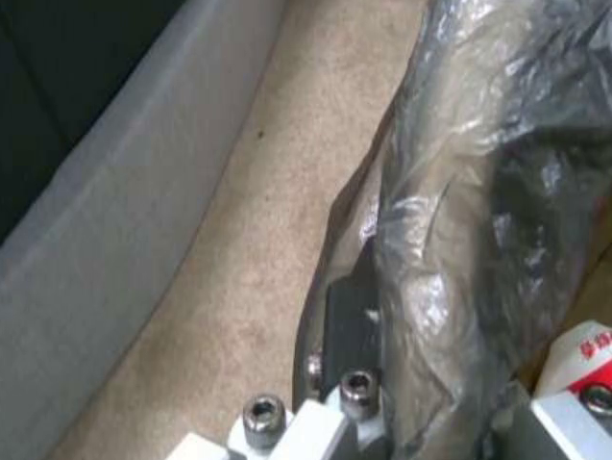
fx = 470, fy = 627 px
### i need the depth for point (104, 196)
Give it in centimeters. Roughly is fine. Reply in plain English.
It's about 51 cm away.

### please estimate depth for point (110, 28)
Give it in centimeters. Roughly is fine. Reply in plain English.
52 cm.

### What depth does the camera see point (28, 358) at? Give it in centimeters. Roughly is fine. Reply in plain English.
It's 47 cm away.

### Find the distance between point (171, 307) and the camera. Give it in centimeters. Roughly is fine. Reply in plain English.
About 63 cm from the camera.

### Range to point (26, 388)? Give it in centimeters. Roughly is fine. Reply in plain English.
Estimated at 48 cm.

